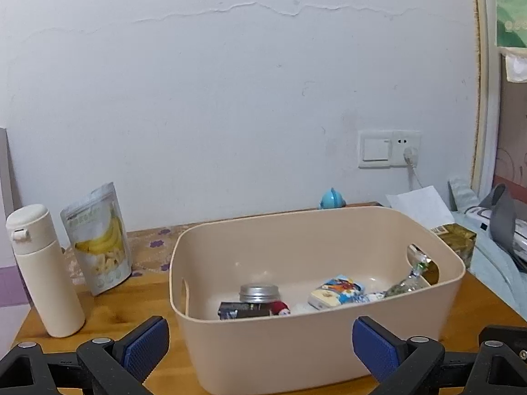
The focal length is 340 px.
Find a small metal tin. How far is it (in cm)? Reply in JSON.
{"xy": [253, 292], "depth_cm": 42.2}
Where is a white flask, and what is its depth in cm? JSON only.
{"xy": [29, 226], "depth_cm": 33.3}
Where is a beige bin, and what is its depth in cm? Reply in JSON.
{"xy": [291, 250], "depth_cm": 45.7}
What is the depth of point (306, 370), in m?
0.295
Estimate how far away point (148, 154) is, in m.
0.655
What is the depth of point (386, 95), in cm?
69.7
